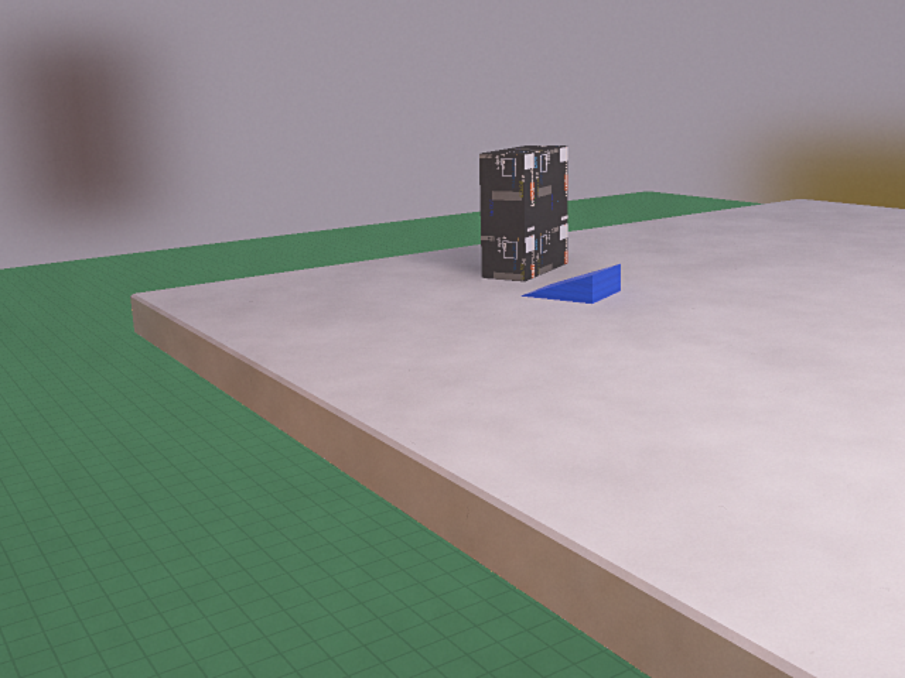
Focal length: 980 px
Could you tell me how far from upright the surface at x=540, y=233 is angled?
0°.
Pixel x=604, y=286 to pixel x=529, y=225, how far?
85 millimeters.
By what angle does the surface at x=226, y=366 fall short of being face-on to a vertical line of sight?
90°.
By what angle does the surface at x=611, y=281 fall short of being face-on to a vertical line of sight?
90°.
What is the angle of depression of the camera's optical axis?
15°.
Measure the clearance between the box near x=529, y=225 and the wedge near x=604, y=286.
19 millimeters.
